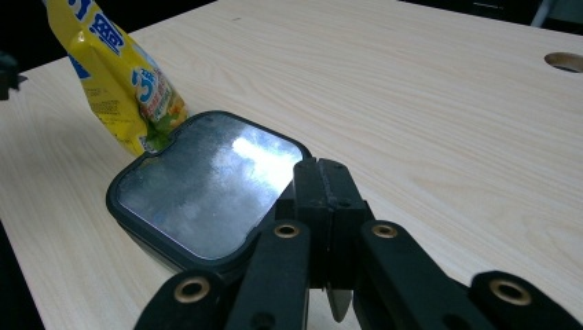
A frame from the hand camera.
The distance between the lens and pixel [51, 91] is 37.3 centimetres.
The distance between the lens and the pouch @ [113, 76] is 17.3 centimetres.
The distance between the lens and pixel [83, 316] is 18.0 centimetres.
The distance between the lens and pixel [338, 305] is 8.8 centimetres.
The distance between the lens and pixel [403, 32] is 42.3 centimetres.
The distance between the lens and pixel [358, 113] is 30.0 centimetres.
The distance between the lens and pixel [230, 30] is 46.6 centimetres.
